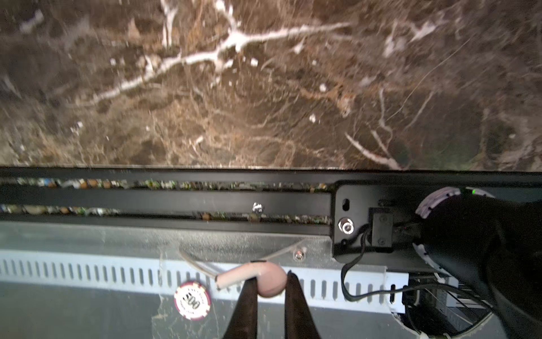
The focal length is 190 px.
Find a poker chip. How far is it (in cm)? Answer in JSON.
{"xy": [192, 300], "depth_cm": 20.1}
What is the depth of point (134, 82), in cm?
19.1
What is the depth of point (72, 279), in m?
0.222
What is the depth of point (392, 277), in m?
0.181
